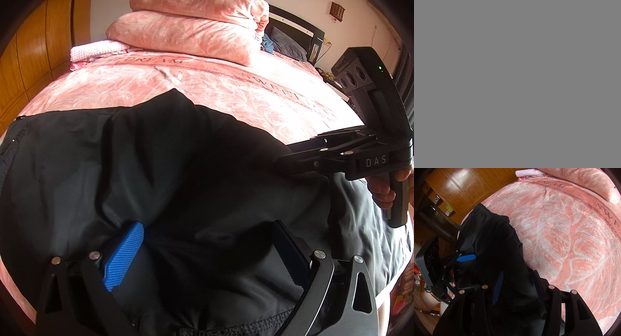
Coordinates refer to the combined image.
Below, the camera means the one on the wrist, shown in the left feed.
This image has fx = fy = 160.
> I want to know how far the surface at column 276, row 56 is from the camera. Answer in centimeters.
Its depth is about 95.0 cm.
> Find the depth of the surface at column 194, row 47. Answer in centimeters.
Maybe 41.1 cm.
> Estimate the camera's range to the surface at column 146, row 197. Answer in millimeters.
It's roughly 111 mm from the lens.
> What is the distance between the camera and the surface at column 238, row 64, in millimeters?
I'd say 457 mm.
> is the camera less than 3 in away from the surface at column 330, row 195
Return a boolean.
False
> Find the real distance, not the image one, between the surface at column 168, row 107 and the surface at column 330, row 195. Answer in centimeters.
roughly 18.0 cm
